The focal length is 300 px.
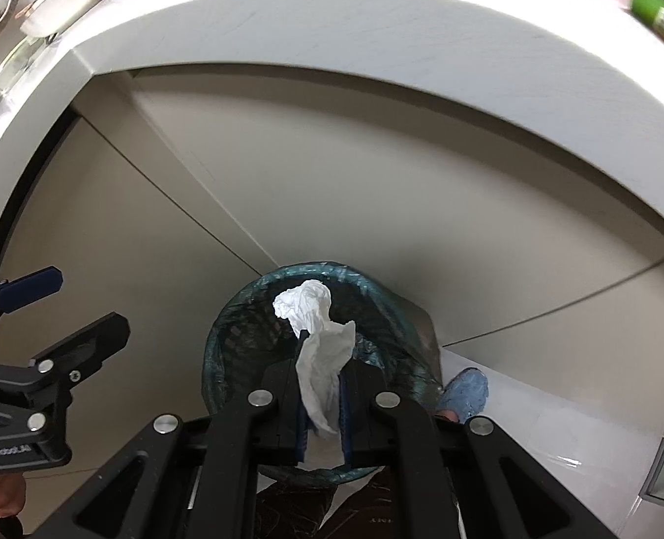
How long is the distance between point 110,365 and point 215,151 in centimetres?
31.4

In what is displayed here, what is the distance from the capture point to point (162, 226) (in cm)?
33.5

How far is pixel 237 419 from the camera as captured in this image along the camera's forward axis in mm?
64

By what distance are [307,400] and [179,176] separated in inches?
13.40

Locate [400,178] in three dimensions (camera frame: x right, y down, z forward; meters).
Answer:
(0.041, -0.054, 0.172)

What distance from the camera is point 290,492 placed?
486mm

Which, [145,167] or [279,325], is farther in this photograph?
[279,325]

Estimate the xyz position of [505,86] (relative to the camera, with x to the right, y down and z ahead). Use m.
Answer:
(0.051, -0.053, 0.065)

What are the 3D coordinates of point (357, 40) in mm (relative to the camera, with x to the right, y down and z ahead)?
(8, -72, 75)

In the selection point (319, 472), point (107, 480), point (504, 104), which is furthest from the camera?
point (319, 472)

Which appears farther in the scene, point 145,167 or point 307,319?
point 145,167

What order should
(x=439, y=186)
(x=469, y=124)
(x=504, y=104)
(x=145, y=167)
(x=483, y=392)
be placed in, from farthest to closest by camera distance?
(x=483, y=392), (x=145, y=167), (x=439, y=186), (x=469, y=124), (x=504, y=104)

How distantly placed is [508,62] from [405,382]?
346mm

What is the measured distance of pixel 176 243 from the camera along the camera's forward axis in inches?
14.68

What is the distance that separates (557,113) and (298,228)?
1.021 ft

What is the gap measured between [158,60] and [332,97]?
0.102 meters

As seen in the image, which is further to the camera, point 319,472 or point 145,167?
point 319,472

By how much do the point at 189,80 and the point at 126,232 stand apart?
20.4cm

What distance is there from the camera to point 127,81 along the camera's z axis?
0.181 m

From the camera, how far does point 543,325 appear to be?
25.2 cm

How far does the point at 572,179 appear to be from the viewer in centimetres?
9.7

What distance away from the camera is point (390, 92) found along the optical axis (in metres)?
0.114

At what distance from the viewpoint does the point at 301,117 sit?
158 millimetres
